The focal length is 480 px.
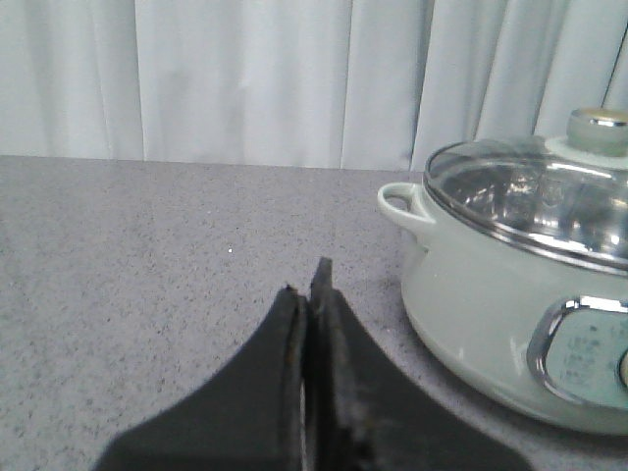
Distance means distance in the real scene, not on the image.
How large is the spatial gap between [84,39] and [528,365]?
2.288ft

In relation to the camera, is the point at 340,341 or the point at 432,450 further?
the point at 340,341

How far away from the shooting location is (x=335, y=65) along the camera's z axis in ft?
2.351

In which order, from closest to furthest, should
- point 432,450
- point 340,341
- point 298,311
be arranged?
point 432,450
point 340,341
point 298,311

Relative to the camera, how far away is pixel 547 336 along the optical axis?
0.962ft

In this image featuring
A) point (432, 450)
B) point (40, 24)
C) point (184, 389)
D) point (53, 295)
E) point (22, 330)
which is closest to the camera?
point (432, 450)

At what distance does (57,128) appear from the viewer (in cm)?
76.1

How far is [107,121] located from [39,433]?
54.1 cm

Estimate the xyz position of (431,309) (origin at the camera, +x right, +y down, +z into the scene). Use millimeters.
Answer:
(88, 72, 363)

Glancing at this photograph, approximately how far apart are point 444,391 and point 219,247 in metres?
0.290

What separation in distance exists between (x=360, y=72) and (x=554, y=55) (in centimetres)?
29.6

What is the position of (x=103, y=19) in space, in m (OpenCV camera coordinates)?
(-0.296, -0.272, 0.680)

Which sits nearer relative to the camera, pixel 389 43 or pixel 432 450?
pixel 432 450

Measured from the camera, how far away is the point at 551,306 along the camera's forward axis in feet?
0.947

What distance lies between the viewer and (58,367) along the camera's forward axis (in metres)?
0.371

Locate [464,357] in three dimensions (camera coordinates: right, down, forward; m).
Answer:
(0.105, 0.101, 0.340)

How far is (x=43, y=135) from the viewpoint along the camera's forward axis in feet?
2.518

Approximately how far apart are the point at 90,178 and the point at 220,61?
25.8 centimetres

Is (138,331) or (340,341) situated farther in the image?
(138,331)

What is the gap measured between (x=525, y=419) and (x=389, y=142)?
508 millimetres

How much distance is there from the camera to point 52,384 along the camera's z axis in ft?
1.166

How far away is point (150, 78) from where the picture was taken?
0.721m

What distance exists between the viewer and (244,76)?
0.730m
